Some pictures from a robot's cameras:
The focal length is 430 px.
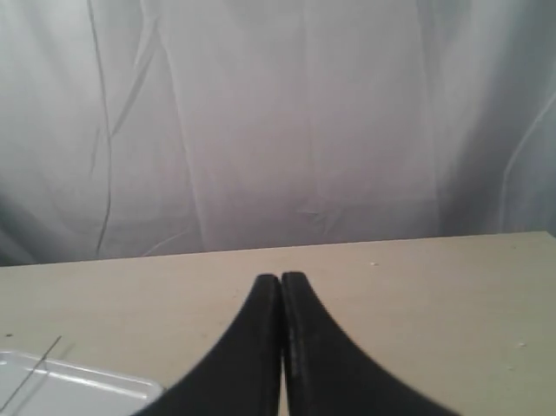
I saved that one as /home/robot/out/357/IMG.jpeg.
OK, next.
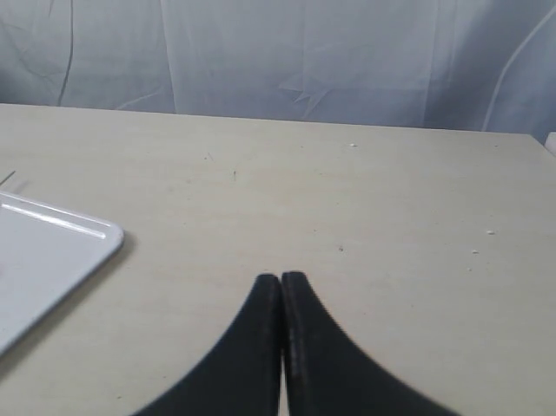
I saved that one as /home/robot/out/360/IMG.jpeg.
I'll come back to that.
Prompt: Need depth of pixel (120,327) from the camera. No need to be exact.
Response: 33 centimetres.

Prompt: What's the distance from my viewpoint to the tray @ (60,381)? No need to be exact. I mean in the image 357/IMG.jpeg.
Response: 47 centimetres.

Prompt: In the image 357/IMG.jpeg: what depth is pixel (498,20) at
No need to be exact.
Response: 67 centimetres.

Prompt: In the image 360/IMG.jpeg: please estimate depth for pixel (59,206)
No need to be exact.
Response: 46 centimetres.

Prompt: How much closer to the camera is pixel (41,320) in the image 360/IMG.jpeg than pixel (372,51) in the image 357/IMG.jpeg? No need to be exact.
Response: 39 centimetres.

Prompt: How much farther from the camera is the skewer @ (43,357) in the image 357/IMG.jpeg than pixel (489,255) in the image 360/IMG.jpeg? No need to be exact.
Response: 10 centimetres.

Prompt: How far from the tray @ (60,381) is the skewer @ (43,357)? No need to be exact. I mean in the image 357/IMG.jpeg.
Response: 7 centimetres.

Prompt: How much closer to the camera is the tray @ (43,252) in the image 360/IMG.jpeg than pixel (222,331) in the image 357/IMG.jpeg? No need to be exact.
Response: 13 centimetres.

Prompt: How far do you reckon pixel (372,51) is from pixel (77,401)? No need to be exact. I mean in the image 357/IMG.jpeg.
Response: 64 centimetres.

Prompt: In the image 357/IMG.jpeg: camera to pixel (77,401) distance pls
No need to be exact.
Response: 44 centimetres.

